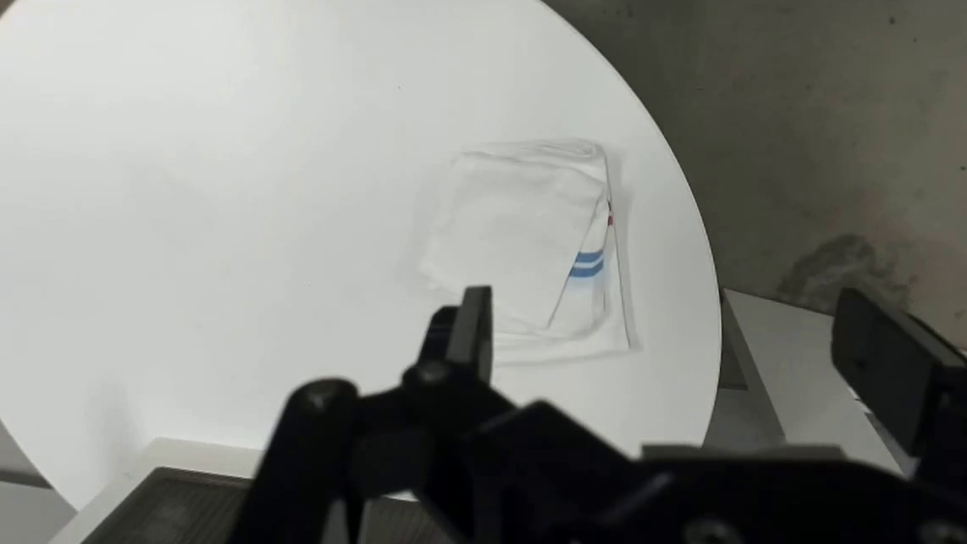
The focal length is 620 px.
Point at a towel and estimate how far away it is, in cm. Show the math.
Location: (516, 226)
Opposite edges: (503, 143), (531, 362)
Apparent span = sqrt((531 - 503)**2 + (362 - 143)**2) = 221 px
Real span ~ 24.3 cm
Distance from the camera = focal length * real span / apparent span = 620 * 24.3 / 221 = 68.2 cm
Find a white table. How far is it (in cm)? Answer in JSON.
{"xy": [212, 230], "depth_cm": 68.5}
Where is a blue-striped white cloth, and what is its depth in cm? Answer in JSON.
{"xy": [587, 264], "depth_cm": 63.4}
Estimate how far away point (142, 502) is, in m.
0.698
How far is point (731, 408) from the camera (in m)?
1.388
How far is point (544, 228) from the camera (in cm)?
62.0
